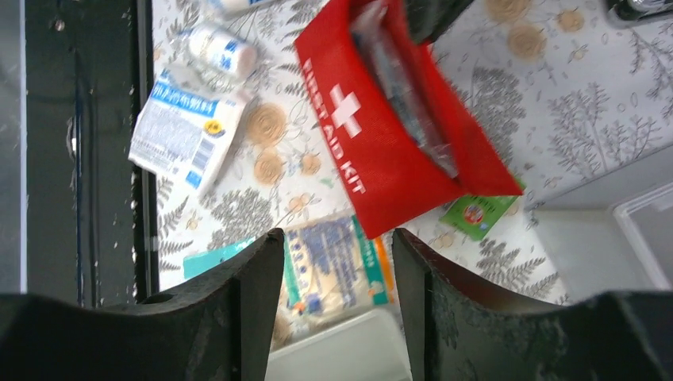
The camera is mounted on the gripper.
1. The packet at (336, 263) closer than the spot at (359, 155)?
nope
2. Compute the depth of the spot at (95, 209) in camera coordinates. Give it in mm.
I'd say 340 mm.
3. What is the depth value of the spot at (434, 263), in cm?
That's 10.1 cm.
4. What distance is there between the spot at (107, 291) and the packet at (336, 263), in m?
Roughly 0.231 m in a straight line.
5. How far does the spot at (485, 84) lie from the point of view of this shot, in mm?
294 mm.
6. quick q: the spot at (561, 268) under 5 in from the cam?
nope
